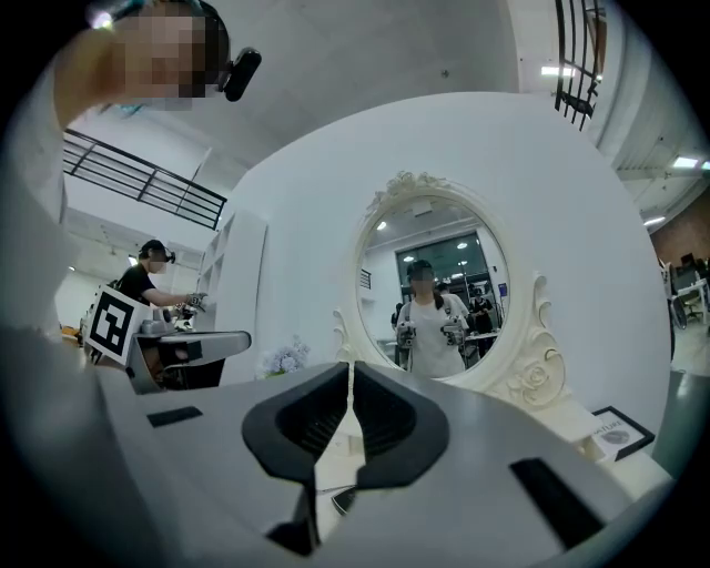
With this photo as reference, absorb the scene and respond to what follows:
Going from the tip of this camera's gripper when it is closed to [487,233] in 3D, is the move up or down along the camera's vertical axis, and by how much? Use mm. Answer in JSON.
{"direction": "up", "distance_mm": 186}

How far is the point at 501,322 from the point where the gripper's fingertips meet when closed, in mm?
438

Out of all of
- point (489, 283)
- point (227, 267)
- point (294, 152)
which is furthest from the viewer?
point (294, 152)

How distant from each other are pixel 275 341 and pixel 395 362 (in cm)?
62.2

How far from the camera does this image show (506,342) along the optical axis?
30.1 centimetres

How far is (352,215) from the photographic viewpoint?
669 millimetres

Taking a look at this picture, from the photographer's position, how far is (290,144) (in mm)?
1485

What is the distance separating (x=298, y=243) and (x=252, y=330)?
0.601 meters

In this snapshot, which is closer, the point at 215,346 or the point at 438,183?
the point at 215,346

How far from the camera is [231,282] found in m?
0.864

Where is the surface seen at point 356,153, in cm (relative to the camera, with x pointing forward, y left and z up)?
(75.9, 0.2, 66.7)

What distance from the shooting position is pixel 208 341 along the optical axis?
0.451 ft

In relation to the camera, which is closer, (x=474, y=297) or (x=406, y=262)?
(x=474, y=297)

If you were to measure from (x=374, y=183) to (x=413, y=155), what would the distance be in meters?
0.195

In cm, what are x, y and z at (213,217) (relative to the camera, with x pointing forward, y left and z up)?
(273.2, 297.2, 129.5)

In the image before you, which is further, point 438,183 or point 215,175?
point 215,175

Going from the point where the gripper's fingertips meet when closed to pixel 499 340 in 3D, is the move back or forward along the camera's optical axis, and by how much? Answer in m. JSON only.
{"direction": "forward", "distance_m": 0.215}

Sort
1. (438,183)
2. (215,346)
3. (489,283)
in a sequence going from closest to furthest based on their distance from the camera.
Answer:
(215,346), (489,283), (438,183)

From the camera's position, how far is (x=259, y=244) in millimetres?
1071

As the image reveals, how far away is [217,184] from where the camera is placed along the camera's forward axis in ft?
9.947

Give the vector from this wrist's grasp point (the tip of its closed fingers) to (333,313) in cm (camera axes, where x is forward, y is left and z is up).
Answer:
(46.3, 7.5, -6.1)

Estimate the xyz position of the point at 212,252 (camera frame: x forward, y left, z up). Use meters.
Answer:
(1.209, 1.283, 0.249)

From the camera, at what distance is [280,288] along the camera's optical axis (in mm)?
855

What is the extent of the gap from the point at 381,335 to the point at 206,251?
5.841 feet

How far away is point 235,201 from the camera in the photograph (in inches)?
87.19

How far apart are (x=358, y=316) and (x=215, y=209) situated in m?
4.085

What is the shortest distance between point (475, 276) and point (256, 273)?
116.5 cm
